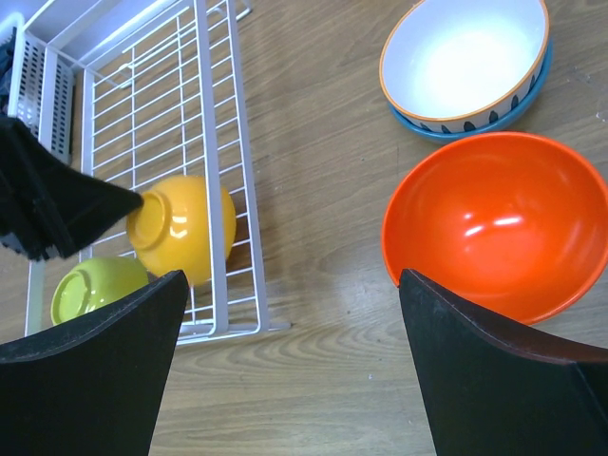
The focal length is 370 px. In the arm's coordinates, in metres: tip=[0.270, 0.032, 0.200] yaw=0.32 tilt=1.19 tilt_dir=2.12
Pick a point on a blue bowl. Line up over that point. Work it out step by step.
Blue bowl: at (414, 128)
Spot straight below the gripper: (413, 303)
Offset right in the image ~ 0.025 m
Offset up in the image ~ 0.127 m
Image right, in the arm's axes = (cos(yaw), sin(yaw)) = (cos(0.32), sin(0.32)) = (0.949, 0.315)
Image up, in the arm's axes = (-sin(yaw), cos(yaw)) = (-0.315, 0.949)
Move = offset right * image right + offset up * image up = 0.025 * (0.949, 0.315) + 0.127 * (-0.315, 0.949) = (-0.016, 0.128) m
Goal = tip + move = (0.270, 0.032) + (-0.016, 0.128) = (0.254, 0.160) m
Length of the move = sqrt((-0.016)**2 + 0.128**2) = 0.129 m
Lined up before the move (within 0.02 m)? 0.129 >= 0.02, so no
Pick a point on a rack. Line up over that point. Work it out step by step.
Rack: at (165, 114)
Spot straight below the gripper: (413, 303)
Offset right in the image ~ -0.312 m
Offset up in the image ~ 0.269 m
Image right, in the arm's axes = (cos(yaw), sin(yaw)) = (cos(0.32), sin(0.32)) = (0.949, 0.315)
Image up, in the arm's axes = (-sin(yaw), cos(yaw)) = (-0.315, 0.949)
Move = offset right * image right + offset up * image up = -0.312 * (0.949, 0.315) + 0.269 * (-0.315, 0.949) = (-0.381, 0.157) m
Goal = tip + move = (0.270, 0.032) + (-0.381, 0.157) = (-0.111, 0.189) m
Length of the move = sqrt((-0.381)**2 + 0.157**2) = 0.412 m
Lined up before the move (within 0.02 m)? 0.412 >= 0.02, so no
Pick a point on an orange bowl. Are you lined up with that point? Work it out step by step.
Orange bowl: at (499, 218)
Spot straight below the gripper: (413, 303)
Offset right in the image ~ 0.073 m
Offset up in the image ~ 0.049 m
Image right, in the arm's axes = (cos(yaw), sin(yaw)) = (cos(0.32), sin(0.32)) = (0.949, 0.315)
Image up, in the arm's axes = (-sin(yaw), cos(yaw)) = (-0.315, 0.949)
Move = offset right * image right + offset up * image up = 0.073 * (0.949, 0.315) + 0.049 * (-0.315, 0.949) = (0.054, 0.069) m
Goal = tip + move = (0.270, 0.032) + (0.054, 0.069) = (0.324, 0.101) m
Length of the move = sqrt(0.054**2 + 0.069**2) = 0.088 m
Lined up (within 0.02 m)? 0.088 >= 0.02, so no
